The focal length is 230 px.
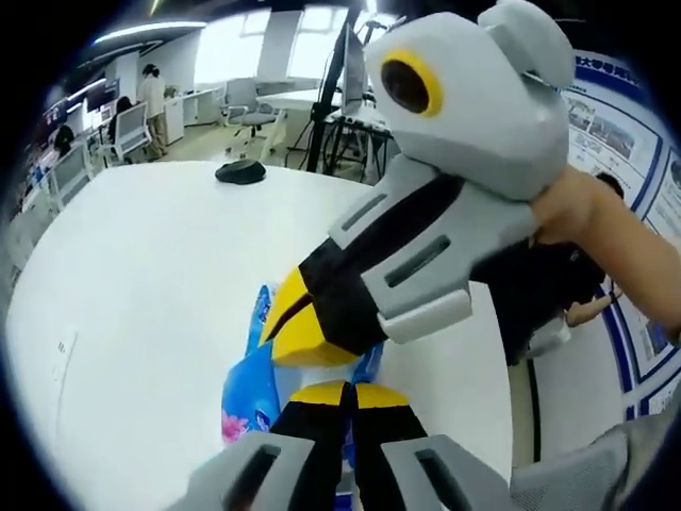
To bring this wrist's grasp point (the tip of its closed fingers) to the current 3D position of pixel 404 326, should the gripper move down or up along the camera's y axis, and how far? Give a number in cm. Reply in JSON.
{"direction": "up", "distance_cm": 3.6}

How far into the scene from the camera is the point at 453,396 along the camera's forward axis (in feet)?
0.636

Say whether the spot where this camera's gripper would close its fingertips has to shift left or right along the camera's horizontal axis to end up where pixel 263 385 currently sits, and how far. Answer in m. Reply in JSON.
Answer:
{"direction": "left", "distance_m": 0.043}

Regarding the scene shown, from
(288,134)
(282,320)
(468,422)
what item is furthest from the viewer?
(288,134)

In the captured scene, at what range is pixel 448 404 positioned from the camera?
0.187 m

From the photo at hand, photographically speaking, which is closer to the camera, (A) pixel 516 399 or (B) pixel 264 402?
(B) pixel 264 402

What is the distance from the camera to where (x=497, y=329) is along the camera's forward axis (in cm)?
26.4

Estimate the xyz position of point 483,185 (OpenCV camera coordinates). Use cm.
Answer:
(4.5, -3.1, 6.1)

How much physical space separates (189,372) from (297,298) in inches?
6.18

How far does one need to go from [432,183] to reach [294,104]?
1.767 m

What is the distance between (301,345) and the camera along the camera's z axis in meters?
0.081

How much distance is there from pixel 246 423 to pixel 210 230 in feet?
0.854

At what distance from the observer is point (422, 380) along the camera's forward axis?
20.1 centimetres

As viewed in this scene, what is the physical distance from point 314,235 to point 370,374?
0.205 m

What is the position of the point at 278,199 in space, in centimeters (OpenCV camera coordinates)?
(-11.8, -12.7, 33.5)

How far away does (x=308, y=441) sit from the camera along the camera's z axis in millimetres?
54

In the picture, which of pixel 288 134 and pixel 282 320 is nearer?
pixel 282 320

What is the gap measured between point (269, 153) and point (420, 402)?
2550 millimetres

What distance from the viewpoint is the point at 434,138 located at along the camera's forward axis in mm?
62

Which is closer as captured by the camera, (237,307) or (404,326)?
(404,326)

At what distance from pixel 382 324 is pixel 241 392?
0.092 metres

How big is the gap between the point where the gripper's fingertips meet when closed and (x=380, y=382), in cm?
8.8

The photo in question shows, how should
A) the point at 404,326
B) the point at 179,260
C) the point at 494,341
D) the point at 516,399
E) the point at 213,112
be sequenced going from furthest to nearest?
the point at 213,112 → the point at 516,399 → the point at 494,341 → the point at 179,260 → the point at 404,326

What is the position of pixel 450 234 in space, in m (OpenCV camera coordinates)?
(0.032, -0.014, 0.065)

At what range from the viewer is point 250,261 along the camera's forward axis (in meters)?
0.247

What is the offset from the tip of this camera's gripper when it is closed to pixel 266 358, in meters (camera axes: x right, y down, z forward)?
(-0.038, -0.012, -0.026)

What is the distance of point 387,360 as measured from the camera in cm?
20.9
